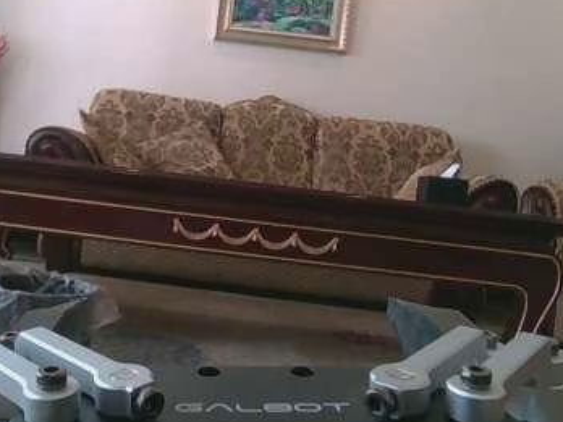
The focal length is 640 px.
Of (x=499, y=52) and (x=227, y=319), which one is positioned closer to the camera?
(x=227, y=319)

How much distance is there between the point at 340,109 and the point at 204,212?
7.429 ft

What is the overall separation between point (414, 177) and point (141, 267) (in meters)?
1.440

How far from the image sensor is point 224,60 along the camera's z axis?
3.793 meters

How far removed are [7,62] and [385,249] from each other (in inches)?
115.34

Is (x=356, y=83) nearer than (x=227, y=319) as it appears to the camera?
No

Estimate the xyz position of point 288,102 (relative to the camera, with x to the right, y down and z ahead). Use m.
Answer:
(0.039, -0.658, 3.830)

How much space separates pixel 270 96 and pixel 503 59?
4.647 ft

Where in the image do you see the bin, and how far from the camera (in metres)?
(25,296), 1.102 metres

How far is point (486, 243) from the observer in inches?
70.95

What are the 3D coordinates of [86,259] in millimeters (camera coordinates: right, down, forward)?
(-895, 223, 2858)

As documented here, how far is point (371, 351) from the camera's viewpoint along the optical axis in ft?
7.136

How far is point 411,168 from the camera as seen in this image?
3500mm

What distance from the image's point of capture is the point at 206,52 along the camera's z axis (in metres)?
3.784

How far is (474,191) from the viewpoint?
9.559ft

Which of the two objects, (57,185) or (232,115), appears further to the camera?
(232,115)

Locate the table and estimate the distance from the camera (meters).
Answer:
(248,211), 1.752 meters

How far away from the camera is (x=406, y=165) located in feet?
11.531

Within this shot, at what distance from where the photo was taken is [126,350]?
1.774 m
